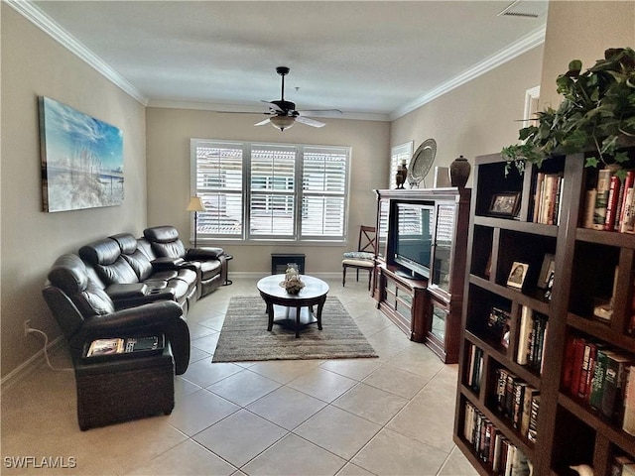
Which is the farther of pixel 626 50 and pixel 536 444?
pixel 536 444

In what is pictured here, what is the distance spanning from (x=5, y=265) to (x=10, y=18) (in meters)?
1.80

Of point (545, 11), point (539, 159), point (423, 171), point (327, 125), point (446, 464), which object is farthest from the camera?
point (327, 125)

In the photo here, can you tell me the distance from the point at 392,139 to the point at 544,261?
5.07m

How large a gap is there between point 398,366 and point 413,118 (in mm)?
3813

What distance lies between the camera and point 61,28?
10.9 feet

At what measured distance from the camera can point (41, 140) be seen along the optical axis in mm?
3162

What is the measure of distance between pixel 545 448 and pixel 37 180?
389 cm

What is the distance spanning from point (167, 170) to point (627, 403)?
6.35 metres

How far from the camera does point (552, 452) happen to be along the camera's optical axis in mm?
1653

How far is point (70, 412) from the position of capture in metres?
2.57

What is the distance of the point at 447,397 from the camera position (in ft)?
9.68

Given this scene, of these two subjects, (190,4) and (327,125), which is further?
(327,125)

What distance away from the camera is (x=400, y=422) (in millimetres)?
2584

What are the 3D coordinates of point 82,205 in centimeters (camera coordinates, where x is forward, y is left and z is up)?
(389, 239, 33)

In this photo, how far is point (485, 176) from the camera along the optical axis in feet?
7.32

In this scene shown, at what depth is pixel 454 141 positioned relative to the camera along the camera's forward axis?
4.48 m

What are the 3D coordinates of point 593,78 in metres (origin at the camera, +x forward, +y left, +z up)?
(1.38, -1.00, 0.58)

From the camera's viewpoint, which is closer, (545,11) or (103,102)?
(545,11)

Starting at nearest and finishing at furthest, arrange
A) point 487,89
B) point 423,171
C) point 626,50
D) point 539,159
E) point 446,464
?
point 626,50
point 539,159
point 446,464
point 487,89
point 423,171

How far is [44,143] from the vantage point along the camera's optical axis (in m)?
3.17

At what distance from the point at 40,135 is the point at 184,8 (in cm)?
159

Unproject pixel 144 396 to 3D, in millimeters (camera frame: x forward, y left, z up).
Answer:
(2498, 1134, -1037)
